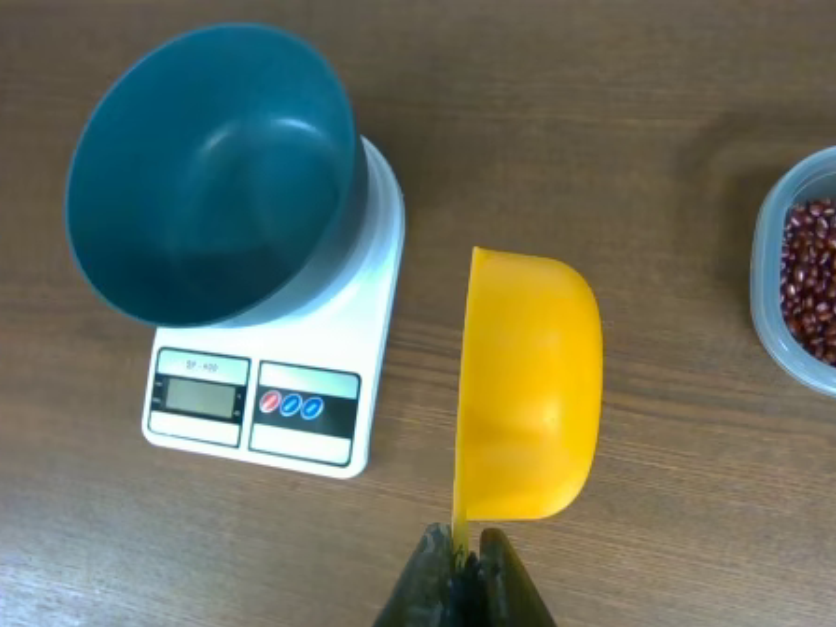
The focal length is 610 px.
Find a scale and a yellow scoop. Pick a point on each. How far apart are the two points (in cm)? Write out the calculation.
Scale: at (262, 389), depth ≈ 37.2 cm
Yellow scoop: at (527, 430), depth ≈ 10.0 cm
Gap in the image plane ≈ 14.0 cm
Depth gap = 37.2 - 10.0 = 27.2 cm
Straight-line distance = √(gap in the image plane² + depth gap²) = √(14.0² + 27.2²) = 30.6 cm
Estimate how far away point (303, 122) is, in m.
0.372
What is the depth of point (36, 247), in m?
0.457
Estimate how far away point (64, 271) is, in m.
0.446
